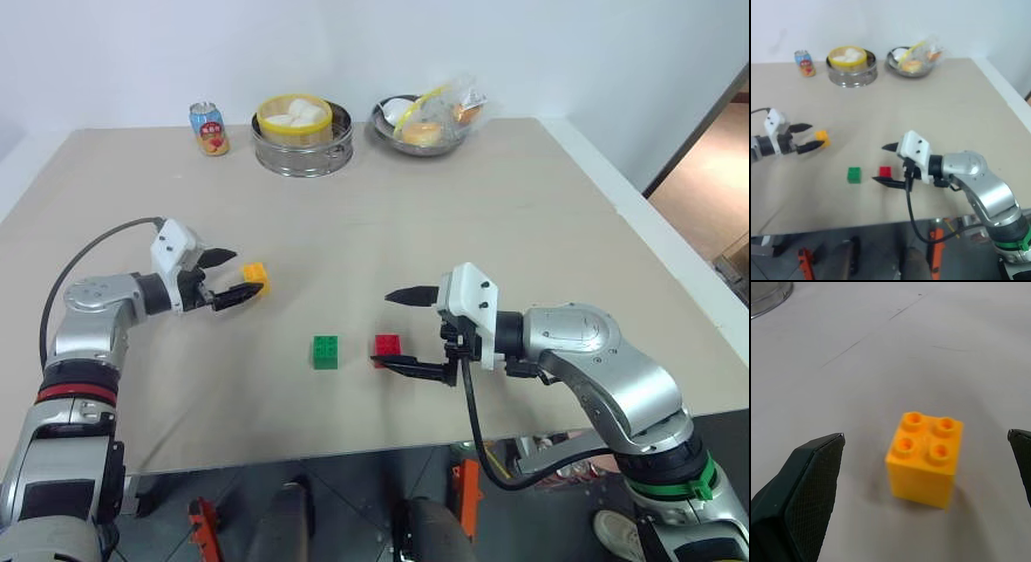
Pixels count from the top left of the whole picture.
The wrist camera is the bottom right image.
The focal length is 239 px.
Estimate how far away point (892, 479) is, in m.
0.12
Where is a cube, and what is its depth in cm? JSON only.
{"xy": [925, 458], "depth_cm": 10.7}
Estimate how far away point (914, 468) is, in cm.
10.6
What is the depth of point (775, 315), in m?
0.28
